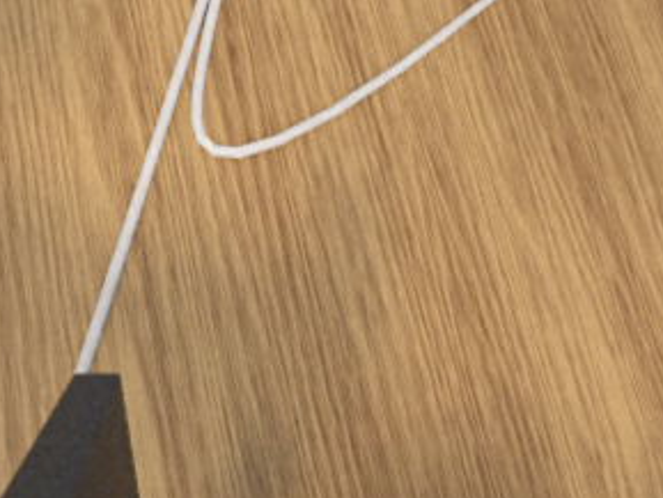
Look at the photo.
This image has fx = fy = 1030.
(1) Checking: how far is the spot at pixel x=301, y=377 from my camera right now?
Solution: 256 mm, roughly.
(2) What depth does the camera see the spot at pixel x=505, y=193 at?
Solution: The depth is 301 mm.
(3) What distance separates the spot at pixel x=10, y=301 from the spot at pixel x=301, y=377?
Solution: Close to 70 mm.
(4) What's the z-distance of the spot at pixel x=469, y=343 from the camera?
Solution: Roughly 276 mm from the viewpoint.
(5) Which one's nearer, the spot at pixel x=443, y=51 or the spot at pixel x=274, y=473?
Solution: The spot at pixel x=274, y=473.
(6) Camera distance of the spot at pixel x=542, y=63?
Solution: It's about 328 mm away.
